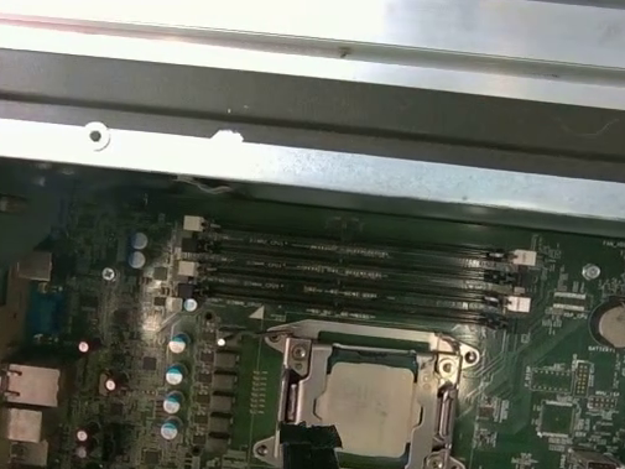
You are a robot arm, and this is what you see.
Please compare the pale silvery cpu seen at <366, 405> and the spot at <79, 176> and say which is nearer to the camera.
spot at <79, 176>
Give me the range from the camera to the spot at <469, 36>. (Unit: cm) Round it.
27
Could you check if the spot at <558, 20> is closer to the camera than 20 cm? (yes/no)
No
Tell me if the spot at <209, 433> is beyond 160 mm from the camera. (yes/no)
Yes
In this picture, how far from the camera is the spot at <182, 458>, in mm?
233
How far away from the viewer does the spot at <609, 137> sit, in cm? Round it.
9
